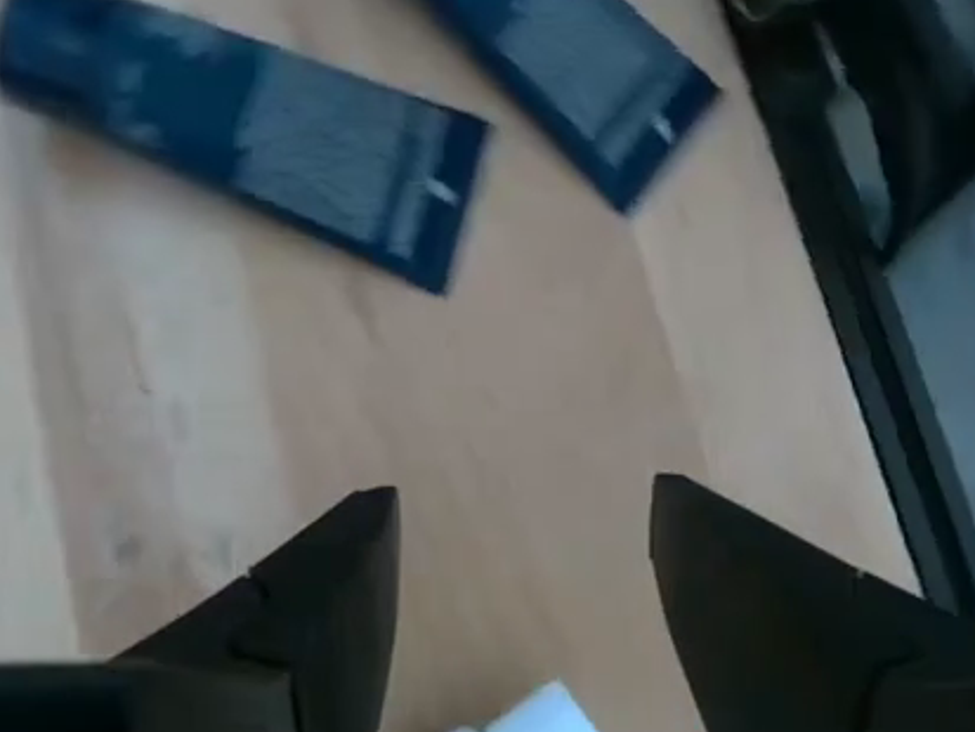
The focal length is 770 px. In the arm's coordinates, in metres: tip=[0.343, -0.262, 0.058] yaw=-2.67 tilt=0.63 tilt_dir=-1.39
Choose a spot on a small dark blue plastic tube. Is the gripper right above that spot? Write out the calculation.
Small dark blue plastic tube: at (272, 126)
Going straight down, the gripper lands at: (446, 522)
Gap right in the image ≈ -0.040 m
Gap up in the image ≈ 0.079 m
Image right, in the arm's axes = (cos(yaw), sin(yaw)) = (cos(-2.67), sin(-2.67)) = (-0.891, -0.454)
Image up, in the arm's axes = (-sin(yaw), cos(yaw)) = (0.454, -0.891)
Move = gap right * image right + gap up * image up = -0.040 * (-0.891, -0.454) + 0.079 * (0.454, -0.891) = (0.072, -0.052) m
New position = tip + move = (0.343, -0.262) + (0.072, -0.052) = (0.415, -0.314) m
Length of the move = sqrt(0.072^2 + (-0.052)^2) = 0.089 m
Lined up (within 0.02 m)? 0.089 >= 0.02, so no
